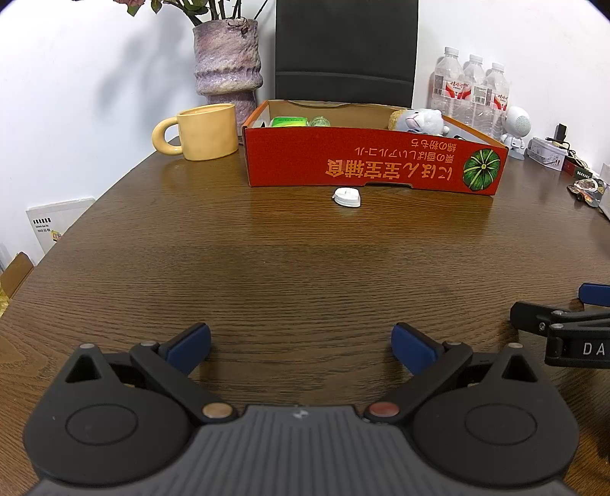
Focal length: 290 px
* **viewer distance to point 238,270:** 20.2 cm.
* **point 176,343 depth (from camera):** 10.5 cm.
* **camera-to-point 336,347 distance:** 15.2 cm.
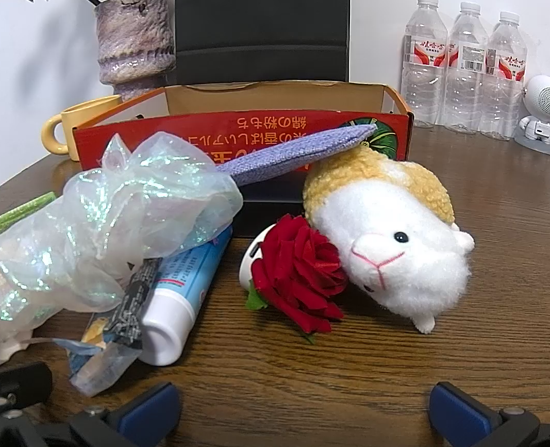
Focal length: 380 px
* **viewer distance to point 525,64:** 48.7 cm.
* **point 344,390 depth (from camera):** 15.0 cm.
* **camera-to-point 12,445 distance:** 6.1 cm.
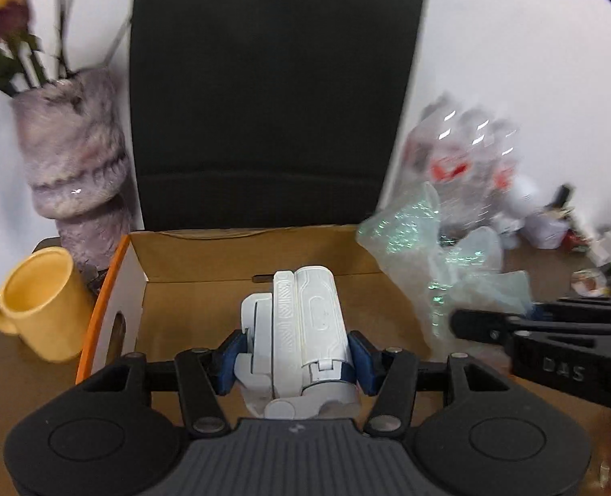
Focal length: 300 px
* **viewer distance to point 218,233:** 29.3 cm.
* **point 59,239 depth (from camera):** 35.3 cm.
* **camera-to-point 234,413 distance:** 21.3 cm.
